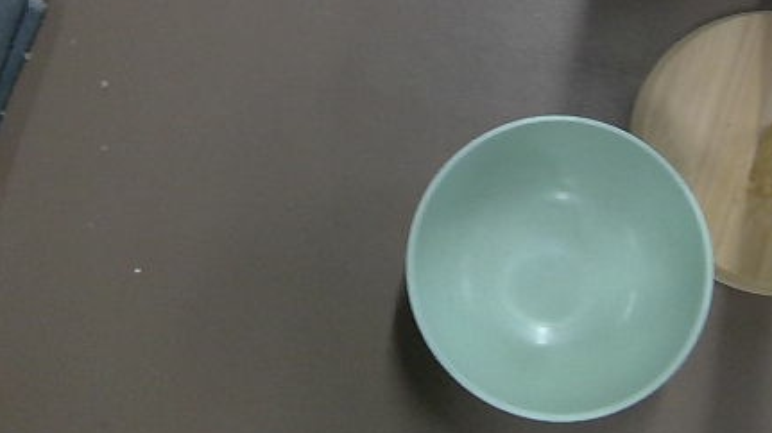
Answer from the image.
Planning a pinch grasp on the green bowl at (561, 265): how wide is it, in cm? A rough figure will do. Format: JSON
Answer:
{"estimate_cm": 13}
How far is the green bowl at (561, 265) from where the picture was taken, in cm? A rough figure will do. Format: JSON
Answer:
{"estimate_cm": 40}
